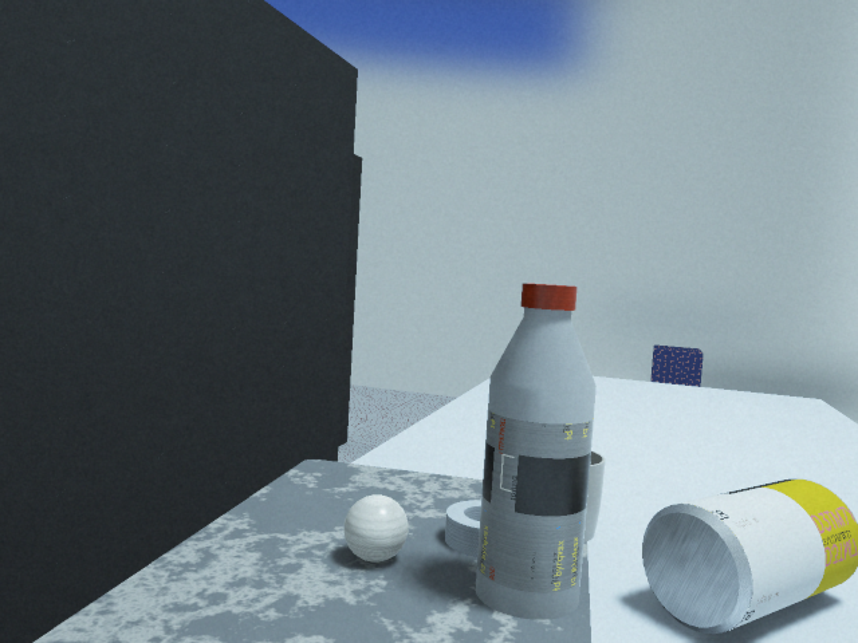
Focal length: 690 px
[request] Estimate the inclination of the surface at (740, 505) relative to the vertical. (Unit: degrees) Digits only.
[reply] 78
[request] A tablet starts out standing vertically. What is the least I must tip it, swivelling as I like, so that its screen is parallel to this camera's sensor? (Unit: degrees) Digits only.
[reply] 4
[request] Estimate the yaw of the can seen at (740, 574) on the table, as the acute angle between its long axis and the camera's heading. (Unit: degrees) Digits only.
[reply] 56
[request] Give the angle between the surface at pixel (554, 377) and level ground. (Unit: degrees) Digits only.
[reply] 65
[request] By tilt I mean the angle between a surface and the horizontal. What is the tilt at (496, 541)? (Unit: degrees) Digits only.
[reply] 90
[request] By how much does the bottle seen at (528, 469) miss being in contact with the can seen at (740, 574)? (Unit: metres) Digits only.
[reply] 0.033
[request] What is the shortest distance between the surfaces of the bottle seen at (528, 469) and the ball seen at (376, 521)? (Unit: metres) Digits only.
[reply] 0.047
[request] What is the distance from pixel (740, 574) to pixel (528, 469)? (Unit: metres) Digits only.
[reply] 0.114
